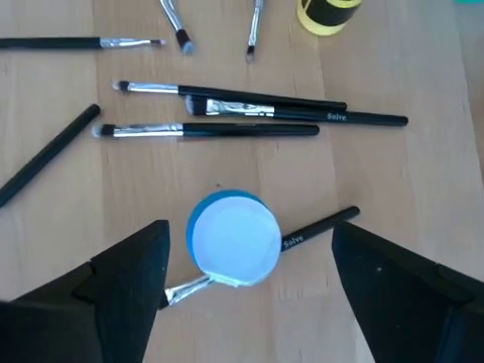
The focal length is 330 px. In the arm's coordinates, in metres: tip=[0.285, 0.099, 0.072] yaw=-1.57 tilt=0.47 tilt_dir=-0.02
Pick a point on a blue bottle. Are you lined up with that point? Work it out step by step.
Blue bottle: pixel (233, 240)
Spot straight below the gripper: (256, 234)
Error right in the image ≈ -0.008 m
Error up in the image ≈ -0.001 m
Image right, in the arm's axes = (cos(yaw), sin(yaw)) = (cos(-1.57), sin(-1.57)) = (0.001, -1.000)
Image up, in the arm's axes = (-sin(yaw), cos(yaw)) = (1.000, 0.001)
Move = error right × image right + error up × image up = -0.008 × (0.001, -1.000) + (-0.001) × (1.000, 0.001) = (-0.001, 0.008) m
Target = tip + move = (0.285, 0.099) + (-0.001, 0.008) = (0.284, 0.107) m
Distance to move = √((-0.001)² + 0.008²) = 0.008 m
Lined up (within 0.02 m)? 0.008 < 0.02, so yes
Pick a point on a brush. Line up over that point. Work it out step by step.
Brush: pixel (308, 232)
Spot straight below the gripper: (256, 234)
Error right in the image ≈ 0.039 m
Error up in the image ≈ -0.004 m
Image right, in the arm's axes = (cos(yaw), sin(yaw)) = (cos(-1.57), sin(-1.57)) = (0.001, -1.000)
Image up, in the arm's axes = (-sin(yaw), cos(yaw)) = (1.000, 0.001)
Move = error right × image right + error up × image up = 0.039 × (0.001, -1.000) + (-0.004) × (1.000, 0.001) = (-0.004, -0.039) m
Target = tip + move = (0.285, 0.099) + (-0.004, -0.039) = (0.281, 0.060) m
Distance to move = √((-0.004)² + (-0.039)²) = 0.039 m
Lined up before moving (within 0.02 m)? 0.039 ≥ 0.02, so no
